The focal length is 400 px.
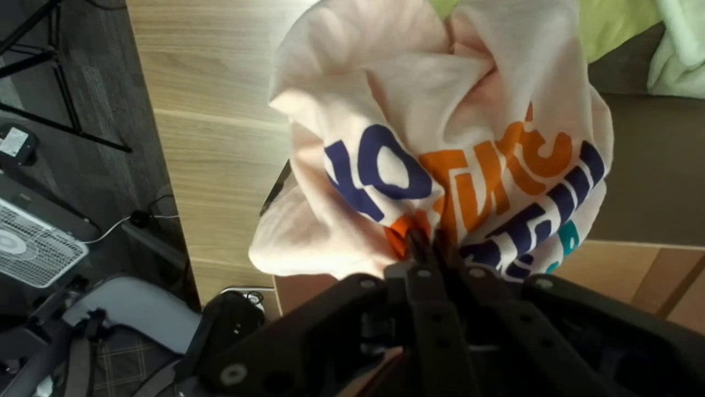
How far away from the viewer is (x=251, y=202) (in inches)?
24.81

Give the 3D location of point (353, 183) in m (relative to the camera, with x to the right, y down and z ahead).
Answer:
(0.000, -0.007, 0.167)

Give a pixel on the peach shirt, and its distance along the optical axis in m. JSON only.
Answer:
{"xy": [440, 132], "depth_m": 0.173}

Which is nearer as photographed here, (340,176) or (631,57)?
(340,176)

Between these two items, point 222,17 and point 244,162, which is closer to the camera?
point 222,17

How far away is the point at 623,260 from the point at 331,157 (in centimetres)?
57.4

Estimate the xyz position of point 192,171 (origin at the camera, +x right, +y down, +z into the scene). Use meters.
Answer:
(-0.244, -0.044, 0.611)

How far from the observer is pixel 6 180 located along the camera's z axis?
1.638 metres

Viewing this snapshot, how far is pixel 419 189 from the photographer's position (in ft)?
0.523

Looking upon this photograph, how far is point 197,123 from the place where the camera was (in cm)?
56.0

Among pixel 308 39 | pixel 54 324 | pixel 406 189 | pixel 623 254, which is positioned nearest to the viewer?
pixel 406 189

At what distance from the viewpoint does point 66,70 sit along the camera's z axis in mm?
1398

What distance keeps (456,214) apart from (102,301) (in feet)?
4.397

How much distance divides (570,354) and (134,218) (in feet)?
6.290

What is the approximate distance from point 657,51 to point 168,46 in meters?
0.550

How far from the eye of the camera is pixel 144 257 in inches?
73.15

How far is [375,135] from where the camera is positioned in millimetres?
164

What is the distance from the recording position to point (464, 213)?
16.3 cm
